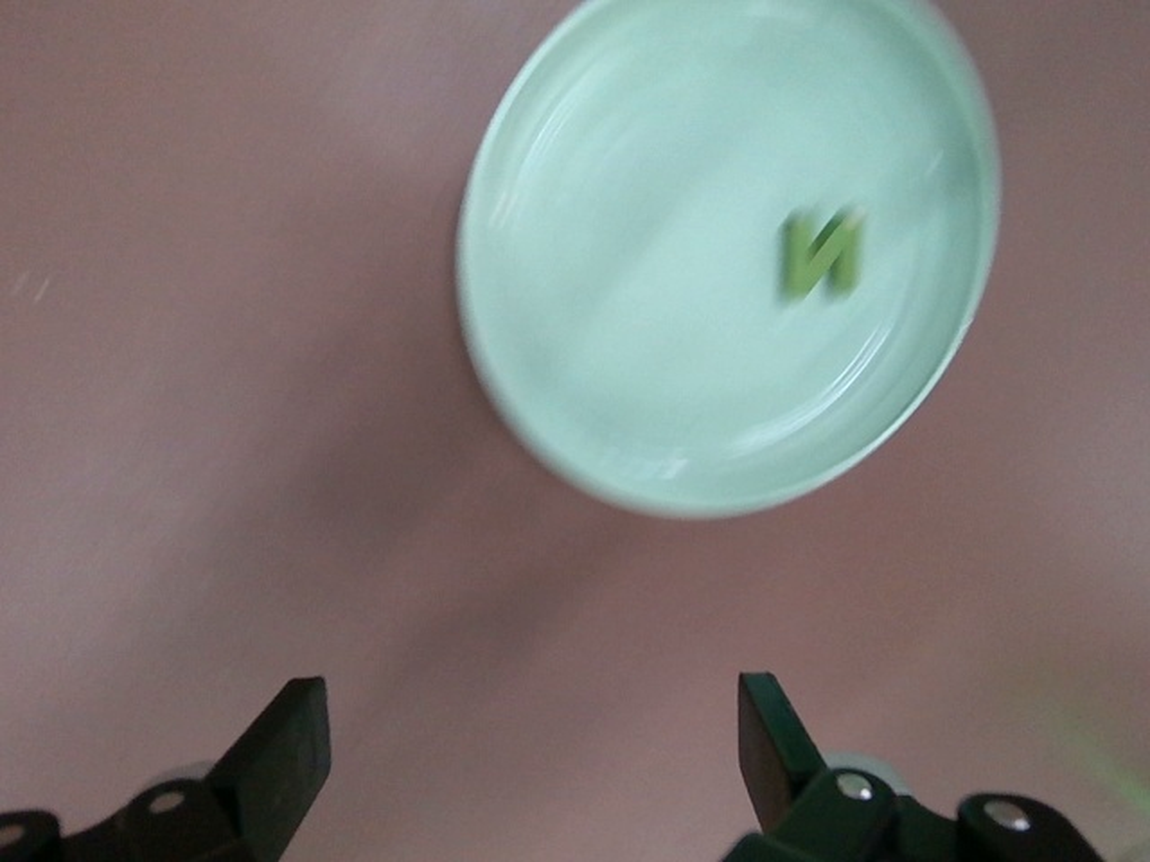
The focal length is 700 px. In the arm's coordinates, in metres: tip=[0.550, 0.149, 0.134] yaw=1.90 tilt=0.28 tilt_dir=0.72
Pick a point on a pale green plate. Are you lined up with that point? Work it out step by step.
Pale green plate: pixel (665, 351)
Going straight down, the gripper lands at: (512, 457)
Offset right in the image ≈ 0.063 m
Offset up in the image ≈ 0.044 m
Image right, in the arm's axes = (cos(yaw), sin(yaw)) = (cos(1.90), sin(1.90)) = (-0.323, 0.946)
Image up, in the arm's axes = (-sin(yaw), cos(yaw)) = (-0.946, -0.323)
Move = offset right × image right + offset up × image up = 0.063 × (-0.323, 0.946) + 0.044 × (-0.946, -0.323) = (-0.062, 0.045) m
Target = tip + move = (0.550, 0.149) + (-0.062, 0.045) = (0.488, 0.194) m
Length of the move = √((-0.062)² + 0.045²) = 0.077 m
Lined up (within 0.02 m)? 0.077 ≥ 0.02, so no
